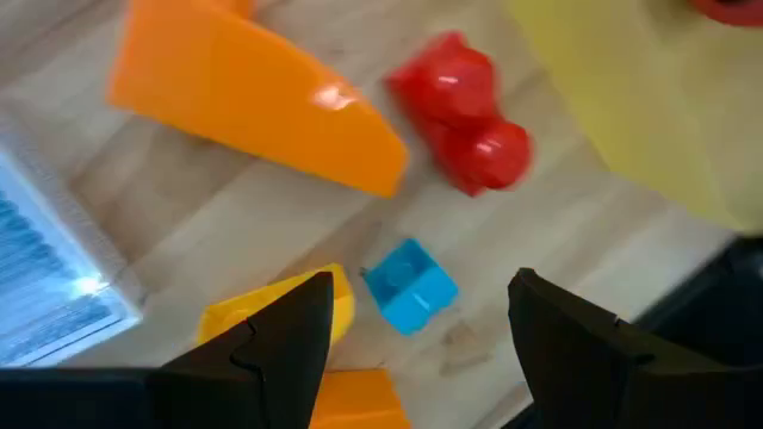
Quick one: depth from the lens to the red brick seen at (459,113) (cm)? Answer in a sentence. In this image, the depth of the red brick seen at (459,113) is roughly 13.7 centimetres.
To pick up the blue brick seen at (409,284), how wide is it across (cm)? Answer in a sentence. Width-wise, the blue brick seen at (409,284) comes in at 3.3 centimetres.
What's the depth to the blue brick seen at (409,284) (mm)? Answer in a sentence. From where the picture was taken, the blue brick seen at (409,284) is about 164 millimetres away.
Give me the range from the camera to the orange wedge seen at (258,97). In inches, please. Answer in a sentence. The range from the camera to the orange wedge seen at (258,97) is 4.8 inches.
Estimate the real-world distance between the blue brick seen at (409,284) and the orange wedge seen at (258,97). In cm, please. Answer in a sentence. The estimated distance from the orange wedge seen at (258,97) to the blue brick seen at (409,284) is 9.4 centimetres.
